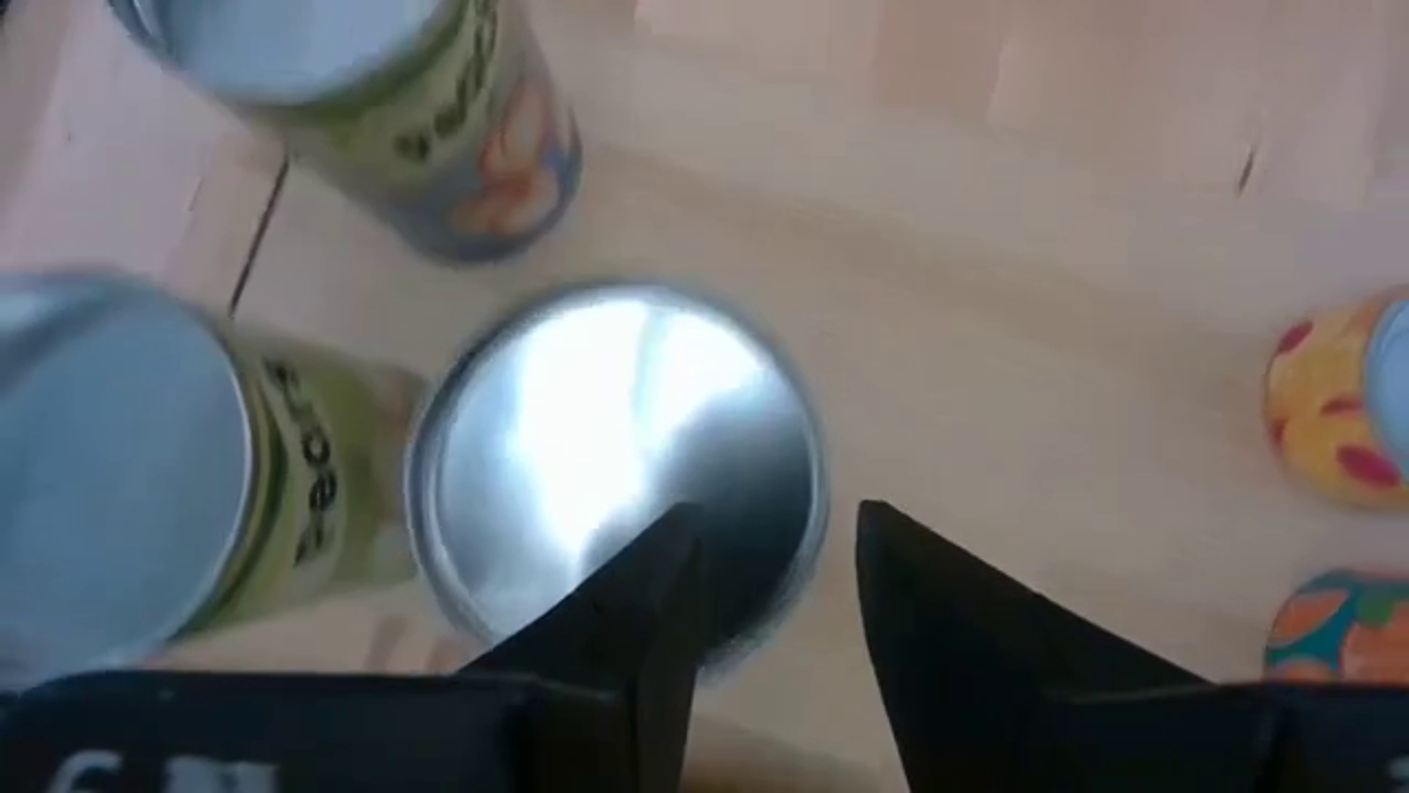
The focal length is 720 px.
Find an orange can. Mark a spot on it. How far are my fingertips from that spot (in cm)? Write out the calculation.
Where the fingertips would meet: pixel (776, 529), depth ≈ 11.0 cm
Orange can: pixel (1337, 371), depth ≈ 18.5 cm
Ahead = object depth - fingertip depth = 18.5 - 11.0 = 7.5 cm
Right of the fingertips ≈ 15.5 cm
Down from the fingertips ≈ -2.8 cm
Distance = sqrt(ahead^2 + right^2 + down^2) = sqrt(7.5^2 + 15.5^2 + (-2.8)^2) = 17.4 cm
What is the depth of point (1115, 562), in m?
0.204
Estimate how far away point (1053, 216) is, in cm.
21.7
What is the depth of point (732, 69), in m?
0.225
